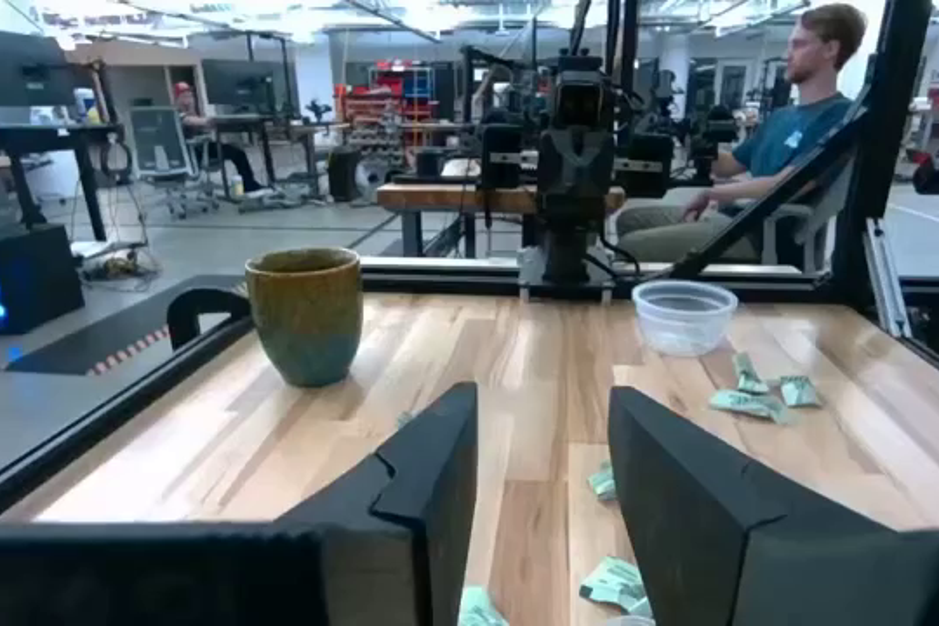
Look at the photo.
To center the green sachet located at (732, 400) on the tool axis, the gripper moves 192 mm right and 180 mm down.
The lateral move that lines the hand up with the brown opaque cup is 177 mm left.
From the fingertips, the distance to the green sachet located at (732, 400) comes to 431 mm.
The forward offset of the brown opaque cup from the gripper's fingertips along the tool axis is 363 mm.
